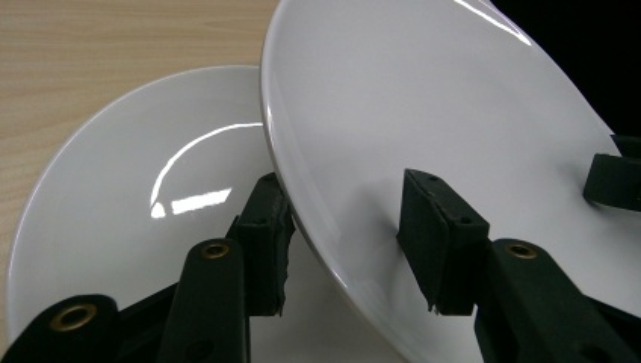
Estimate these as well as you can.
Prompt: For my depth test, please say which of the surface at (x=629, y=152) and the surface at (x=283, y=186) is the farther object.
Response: Farther: the surface at (x=629, y=152)

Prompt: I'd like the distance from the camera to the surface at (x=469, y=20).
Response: I'd estimate 17 centimetres.

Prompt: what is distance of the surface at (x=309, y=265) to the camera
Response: Looks like 16 centimetres.

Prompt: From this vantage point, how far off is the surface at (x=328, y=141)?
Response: 9 centimetres.

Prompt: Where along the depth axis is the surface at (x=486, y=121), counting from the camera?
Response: Maybe 15 centimetres.

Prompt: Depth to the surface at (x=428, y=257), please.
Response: About 8 centimetres.

